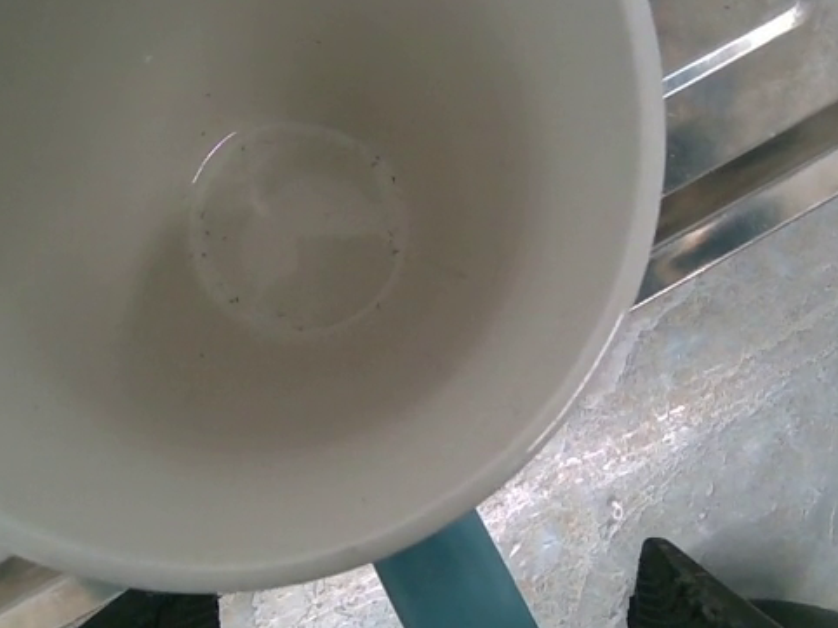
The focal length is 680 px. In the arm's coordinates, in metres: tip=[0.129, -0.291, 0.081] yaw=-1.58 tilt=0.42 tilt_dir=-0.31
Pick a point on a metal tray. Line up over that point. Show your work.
Metal tray: at (818, 37)
Going straight down, the gripper lands at: (384, 455)
Error right in the image: about 0.111 m
Error up in the image: about 0.103 m
Image right, in the arm's axes = (cos(yaw), sin(yaw)) = (cos(-1.58), sin(-1.58)) = (-0.009, -1.000)
Image up, in the arm's axes = (-sin(yaw), cos(yaw)) = (1.000, -0.009)
Move = error right * image right + error up * image up = 0.111 * (-0.009, -1.000) + 0.103 * (1.000, -0.009) = (0.102, -0.112) m
Goal = tip + move = (0.129, -0.291) + (0.102, -0.112) = (0.231, -0.403) m
Length of the move = sqrt(0.102^2 + (-0.112)^2) = 0.151 m
Lined up before moving (within 0.02 m)? 0.151 >= 0.02, so no
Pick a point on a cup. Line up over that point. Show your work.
Cup: at (256, 223)
Going straight down, the gripper lands at: (384, 455)
Error right in the image: about -0.028 m
Error up in the image: about 0.056 m
Image right, in the arm's axes = (cos(yaw), sin(yaw)) = (cos(-1.58), sin(-1.58)) = (-0.009, -1.000)
Image up, in the arm's axes = (-sin(yaw), cos(yaw)) = (1.000, -0.009)
Move = error right * image right + error up * image up = -0.028 * (-0.009, -1.000) + 0.056 * (1.000, -0.009) = (0.056, 0.027) m
Goal = tip + move = (0.129, -0.291) + (0.056, 0.027) = (0.185, -0.264) m
Length of the move = sqrt(0.056^2 + 0.027^2) = 0.062 m
Lined up before moving (within 0.02 m)? 0.062 >= 0.02, so no
